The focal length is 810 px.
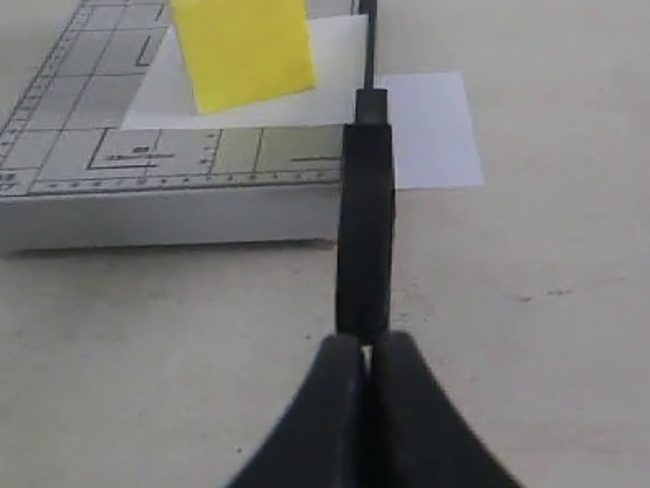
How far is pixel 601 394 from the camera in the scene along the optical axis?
0.301 meters

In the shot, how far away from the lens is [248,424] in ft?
1.020

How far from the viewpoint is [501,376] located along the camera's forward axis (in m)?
0.311

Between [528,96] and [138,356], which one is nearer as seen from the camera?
[138,356]

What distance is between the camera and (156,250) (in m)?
0.384

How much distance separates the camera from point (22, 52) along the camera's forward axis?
1.756 ft

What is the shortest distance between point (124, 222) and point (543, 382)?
0.625 feet

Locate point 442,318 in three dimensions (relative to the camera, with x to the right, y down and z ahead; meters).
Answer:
(0.048, 0.030, 0.335)

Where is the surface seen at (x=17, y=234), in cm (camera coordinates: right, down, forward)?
(-13.7, -0.5, 37.6)

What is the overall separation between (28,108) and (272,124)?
4.97 inches

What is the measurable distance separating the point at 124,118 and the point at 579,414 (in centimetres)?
24.9

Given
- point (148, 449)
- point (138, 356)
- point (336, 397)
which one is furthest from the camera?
point (138, 356)

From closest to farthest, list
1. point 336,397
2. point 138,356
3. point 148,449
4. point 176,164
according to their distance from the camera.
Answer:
point 336,397, point 148,449, point 138,356, point 176,164

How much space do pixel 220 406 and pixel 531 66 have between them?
272mm

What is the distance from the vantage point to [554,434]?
29.1 cm

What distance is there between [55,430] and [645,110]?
12.66 inches

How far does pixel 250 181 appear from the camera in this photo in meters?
0.356

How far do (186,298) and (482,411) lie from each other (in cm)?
13.6

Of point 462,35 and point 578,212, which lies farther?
point 462,35

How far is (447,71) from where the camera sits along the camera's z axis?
469mm

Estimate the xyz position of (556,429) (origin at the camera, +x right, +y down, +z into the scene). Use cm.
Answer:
(8.2, 6.5, 29.2)

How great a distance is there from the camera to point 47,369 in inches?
13.44
